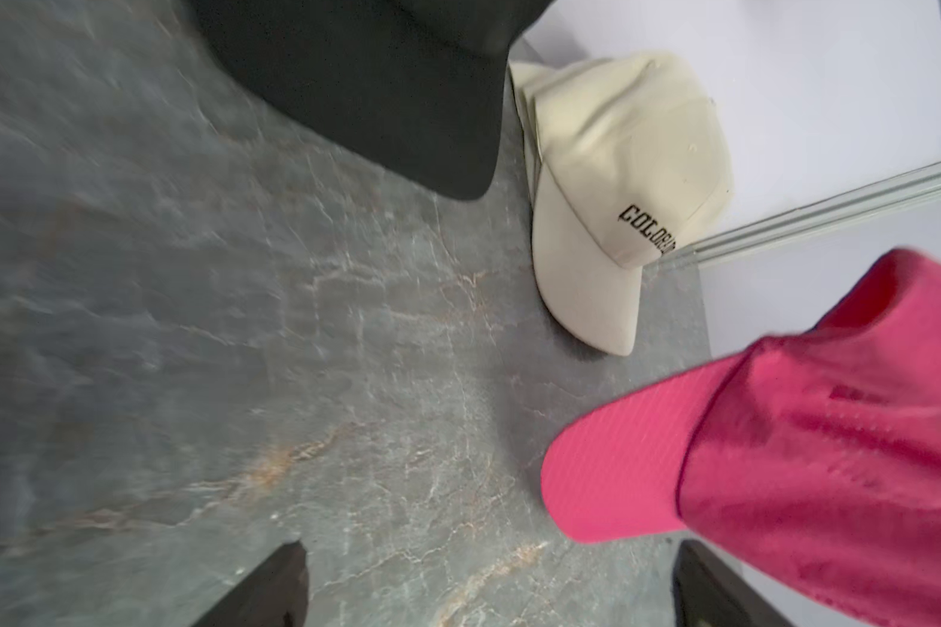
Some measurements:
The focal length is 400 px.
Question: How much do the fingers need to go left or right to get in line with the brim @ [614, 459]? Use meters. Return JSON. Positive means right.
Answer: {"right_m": 0.067}

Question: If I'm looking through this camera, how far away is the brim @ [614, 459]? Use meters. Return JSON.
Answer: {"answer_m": 0.202}

